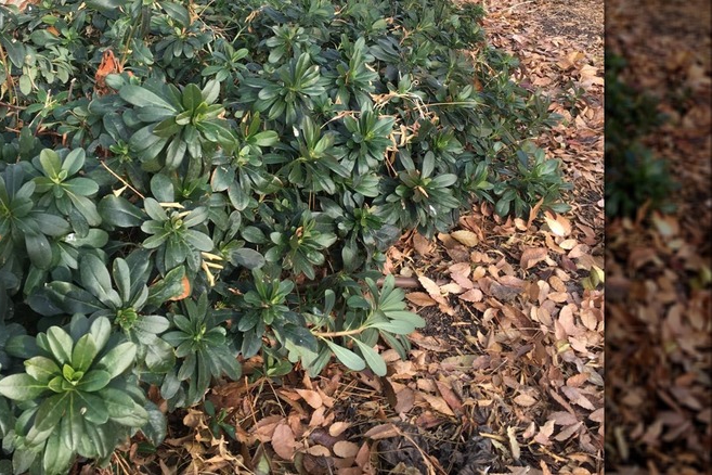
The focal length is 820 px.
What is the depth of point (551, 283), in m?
1.351
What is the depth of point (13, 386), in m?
0.738
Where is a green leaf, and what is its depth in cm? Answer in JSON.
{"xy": [142, 98], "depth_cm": 89.4}
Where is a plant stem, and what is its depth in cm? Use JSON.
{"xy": [340, 333], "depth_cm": 105.3}
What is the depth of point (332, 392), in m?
1.130
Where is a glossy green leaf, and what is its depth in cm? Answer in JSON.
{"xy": [21, 387], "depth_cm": 74.3}
